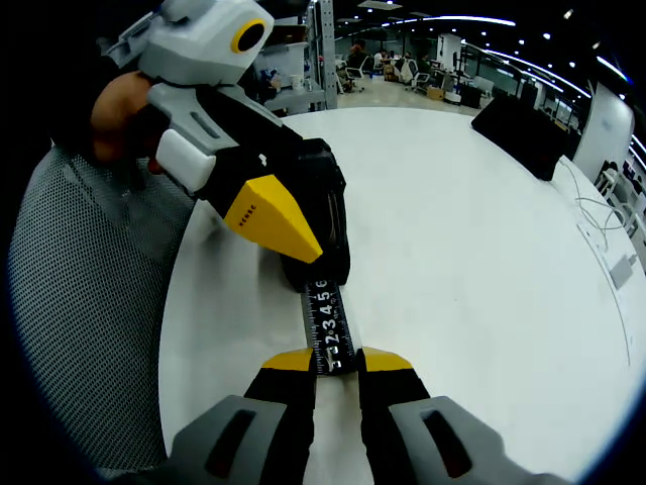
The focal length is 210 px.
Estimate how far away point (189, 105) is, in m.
0.081
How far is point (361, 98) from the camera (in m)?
3.030
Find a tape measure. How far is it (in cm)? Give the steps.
Pixel: (326, 322)
Opposite edges: (306, 333), (347, 323)
Span in the image = sqrt((347 - 306)**2 + (333 - 323)**2) = 42 px
True span ~ 2.4 cm
Distance = focal length * true span / span in the image = 210 * 2.4 / 42 = 12.0 cm
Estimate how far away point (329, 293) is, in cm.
13.5
